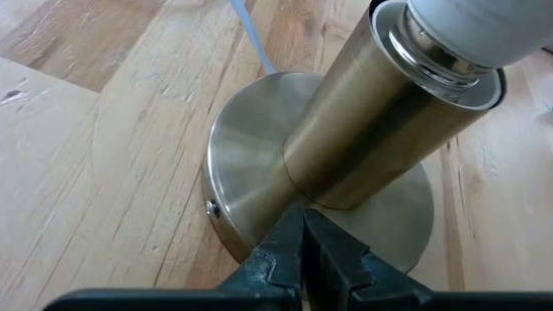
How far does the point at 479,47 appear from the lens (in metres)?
0.071

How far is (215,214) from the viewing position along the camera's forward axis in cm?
11.6

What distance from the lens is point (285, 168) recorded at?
0.121 meters

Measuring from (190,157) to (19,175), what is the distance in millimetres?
58

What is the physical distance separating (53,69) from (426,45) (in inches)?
5.49

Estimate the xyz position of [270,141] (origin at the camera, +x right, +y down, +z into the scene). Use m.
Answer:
(-0.002, -0.005, 0.127)

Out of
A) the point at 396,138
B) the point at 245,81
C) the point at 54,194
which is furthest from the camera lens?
the point at 245,81

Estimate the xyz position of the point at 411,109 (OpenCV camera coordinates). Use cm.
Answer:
(3.3, -1.1, 8.1)

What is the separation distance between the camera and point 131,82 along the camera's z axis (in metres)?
0.143

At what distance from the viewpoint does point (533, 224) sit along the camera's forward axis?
18.1 centimetres

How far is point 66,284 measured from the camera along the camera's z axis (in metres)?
0.098

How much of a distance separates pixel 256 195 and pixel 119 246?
4.9cm

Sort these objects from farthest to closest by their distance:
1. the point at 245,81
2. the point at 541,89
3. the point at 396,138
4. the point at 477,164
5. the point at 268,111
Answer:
the point at 541,89
the point at 477,164
the point at 245,81
the point at 268,111
the point at 396,138

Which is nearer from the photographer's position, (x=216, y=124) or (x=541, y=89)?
(x=216, y=124)

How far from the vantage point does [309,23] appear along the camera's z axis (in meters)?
0.209

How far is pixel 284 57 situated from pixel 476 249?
0.140 m

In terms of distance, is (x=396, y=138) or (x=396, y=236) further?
(x=396, y=236)

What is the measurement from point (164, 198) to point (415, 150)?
8.8 centimetres

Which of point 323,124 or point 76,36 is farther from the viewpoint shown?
point 76,36

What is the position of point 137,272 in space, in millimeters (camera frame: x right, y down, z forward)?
(-46, 39, 106)

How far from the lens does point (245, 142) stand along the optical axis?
0.125 metres

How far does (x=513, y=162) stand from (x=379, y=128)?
16.8 centimetres

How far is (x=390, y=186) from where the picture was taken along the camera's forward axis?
0.137 metres
